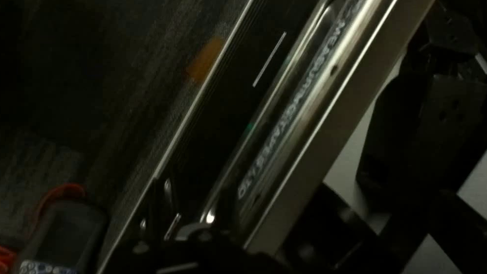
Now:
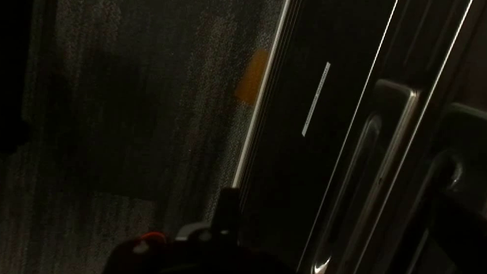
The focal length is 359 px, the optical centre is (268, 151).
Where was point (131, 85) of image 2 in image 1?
[87, 34]
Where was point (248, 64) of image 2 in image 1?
[204, 46]
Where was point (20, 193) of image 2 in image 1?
out of view
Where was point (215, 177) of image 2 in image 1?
[149, 143]
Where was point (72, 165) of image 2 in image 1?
[3, 97]
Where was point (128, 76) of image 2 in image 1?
[87, 25]
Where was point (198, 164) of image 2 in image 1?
[135, 126]
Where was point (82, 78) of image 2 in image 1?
[39, 13]
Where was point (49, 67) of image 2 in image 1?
out of view
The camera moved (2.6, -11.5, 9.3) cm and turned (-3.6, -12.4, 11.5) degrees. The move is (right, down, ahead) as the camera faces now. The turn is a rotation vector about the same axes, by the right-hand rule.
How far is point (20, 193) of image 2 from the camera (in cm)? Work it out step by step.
In image 1: out of view, so can't triangulate
Depth ≈ 90.5 cm
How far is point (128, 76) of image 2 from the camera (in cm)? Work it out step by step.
In image 1: (87, 25)
Lens distortion: small
Corrected for the turn = (87, 25) rotated by (3.6, 12.4, -11.5) degrees = (152, 40)
Parallax in y = 40 - 76 = -36 px
Pixels from centre = 40 - 151 = -111 px
Depth = (focal length * move down - pixels from centre * move ahead) / parallax = (359 * (-11.5) - (-111) * 9.3) / (-36) = (-4128.5 - (-1032.3)) / (-36) = -3096.2 / (-36) = 86.0 cm
